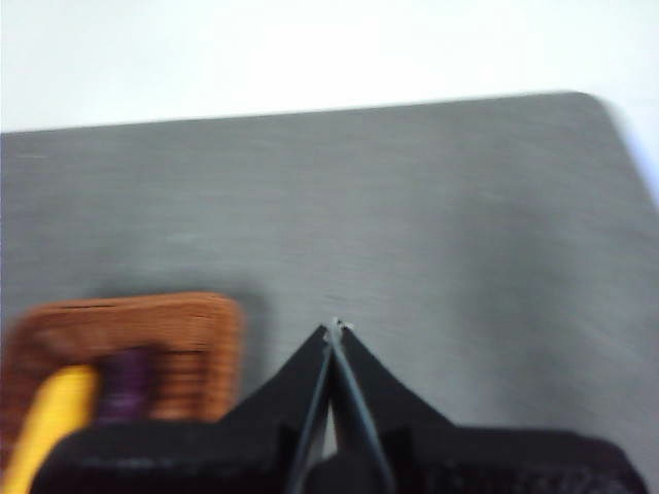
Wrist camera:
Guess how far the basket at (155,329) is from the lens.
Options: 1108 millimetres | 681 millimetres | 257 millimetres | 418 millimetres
418 millimetres
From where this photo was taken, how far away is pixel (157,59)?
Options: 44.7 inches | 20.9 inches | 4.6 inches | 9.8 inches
20.9 inches
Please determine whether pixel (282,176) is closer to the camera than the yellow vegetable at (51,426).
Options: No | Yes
No
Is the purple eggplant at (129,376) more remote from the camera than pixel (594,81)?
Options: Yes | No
No
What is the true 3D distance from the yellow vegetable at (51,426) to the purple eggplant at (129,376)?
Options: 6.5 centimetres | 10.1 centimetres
6.5 centimetres
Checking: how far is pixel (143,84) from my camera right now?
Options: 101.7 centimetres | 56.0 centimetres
56.0 centimetres
